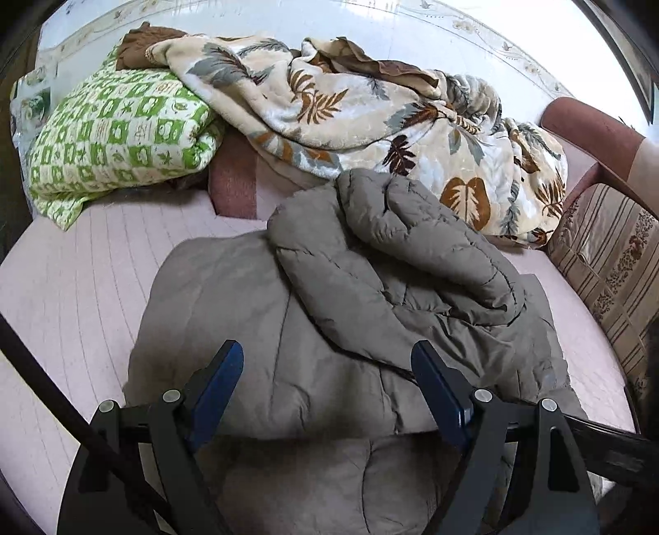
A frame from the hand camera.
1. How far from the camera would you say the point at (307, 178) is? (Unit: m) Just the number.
0.357
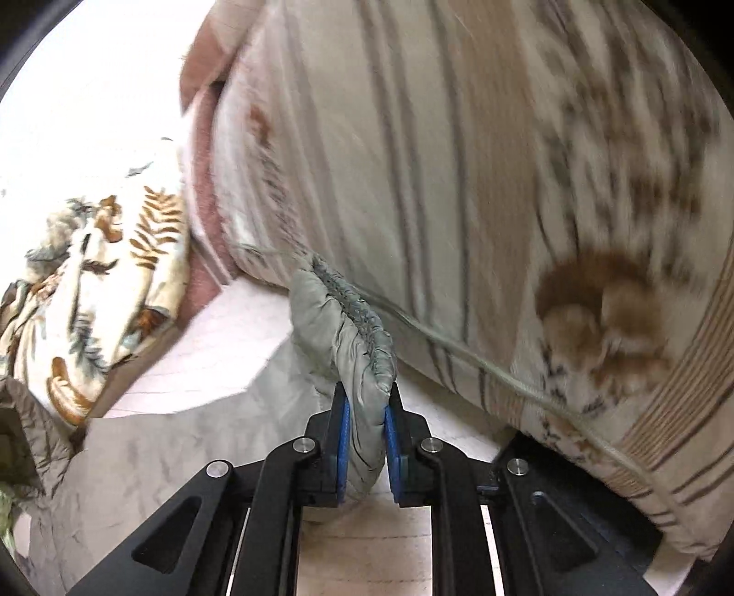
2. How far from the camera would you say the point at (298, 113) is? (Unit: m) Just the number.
0.147
